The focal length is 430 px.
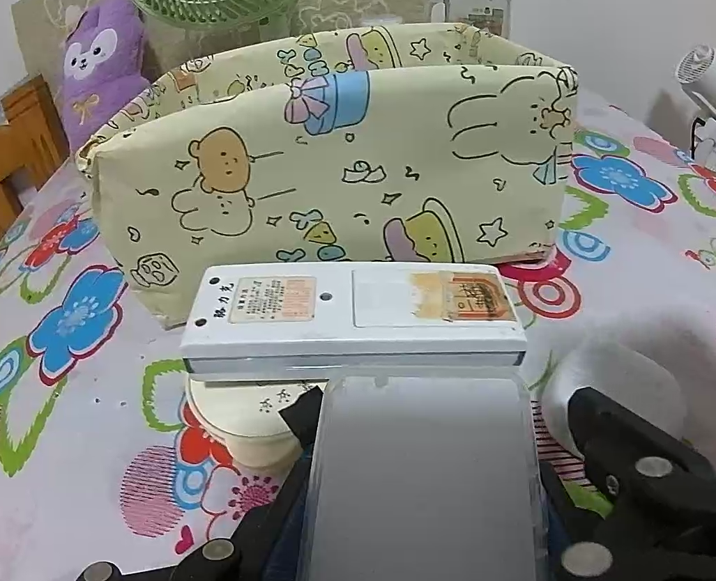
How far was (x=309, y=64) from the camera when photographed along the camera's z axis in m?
0.254

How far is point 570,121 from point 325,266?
0.373ft

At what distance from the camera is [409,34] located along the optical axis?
24.7cm

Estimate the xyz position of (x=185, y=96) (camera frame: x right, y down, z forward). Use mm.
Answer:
(-115, -128, 243)

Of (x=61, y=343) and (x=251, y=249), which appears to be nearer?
(x=251, y=249)

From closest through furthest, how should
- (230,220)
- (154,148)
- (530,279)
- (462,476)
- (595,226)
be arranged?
(462,476), (154,148), (230,220), (530,279), (595,226)

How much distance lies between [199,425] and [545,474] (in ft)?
0.422

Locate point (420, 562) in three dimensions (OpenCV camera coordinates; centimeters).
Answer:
(1.2, 5.6, 7.6)

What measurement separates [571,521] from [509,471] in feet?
0.073

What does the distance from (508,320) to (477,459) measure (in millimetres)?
67

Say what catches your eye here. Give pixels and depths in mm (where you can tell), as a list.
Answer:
- counter (33, 498)
- yellow printed fabric bin (332, 164): 150 mm
- clear plastic lidded box (423, 526)
- purple plush (99, 59)
- white flat case (357, 317): 145 mm

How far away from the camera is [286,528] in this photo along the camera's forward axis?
0.078 metres

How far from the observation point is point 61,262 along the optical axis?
280 millimetres

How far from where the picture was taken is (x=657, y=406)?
0.114 metres

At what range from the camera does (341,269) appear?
164mm

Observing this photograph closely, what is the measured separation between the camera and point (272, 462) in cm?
13.4

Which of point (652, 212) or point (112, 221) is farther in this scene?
point (652, 212)

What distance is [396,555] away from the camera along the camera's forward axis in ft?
0.254
